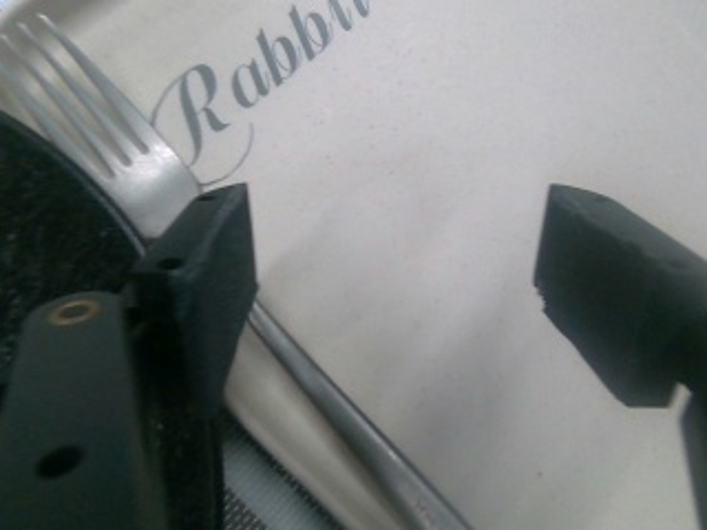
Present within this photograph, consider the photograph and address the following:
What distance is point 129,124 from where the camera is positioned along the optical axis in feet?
0.451

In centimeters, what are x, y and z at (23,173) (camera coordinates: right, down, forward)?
(-7.7, -2.1, 11.3)

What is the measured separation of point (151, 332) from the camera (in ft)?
0.261

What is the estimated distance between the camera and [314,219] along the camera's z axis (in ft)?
0.460

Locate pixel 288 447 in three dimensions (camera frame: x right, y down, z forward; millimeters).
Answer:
(-17, 48, 126)

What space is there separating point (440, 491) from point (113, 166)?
0.128m

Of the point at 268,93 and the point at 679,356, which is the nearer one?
the point at 679,356

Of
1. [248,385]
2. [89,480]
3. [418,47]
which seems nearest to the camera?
[89,480]

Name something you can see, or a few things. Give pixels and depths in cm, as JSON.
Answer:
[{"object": "fork", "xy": [264, 321], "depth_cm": 13.2}]

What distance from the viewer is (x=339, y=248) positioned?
0.140m

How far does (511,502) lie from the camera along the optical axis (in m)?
0.134

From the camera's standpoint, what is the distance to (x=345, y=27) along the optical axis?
0.151 m

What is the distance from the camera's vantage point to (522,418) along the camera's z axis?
0.138m

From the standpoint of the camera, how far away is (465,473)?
13.4 cm

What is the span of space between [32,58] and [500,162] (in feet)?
0.453

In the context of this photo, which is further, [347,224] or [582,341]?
[347,224]

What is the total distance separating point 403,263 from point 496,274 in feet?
0.094

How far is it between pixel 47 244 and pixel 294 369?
67 millimetres
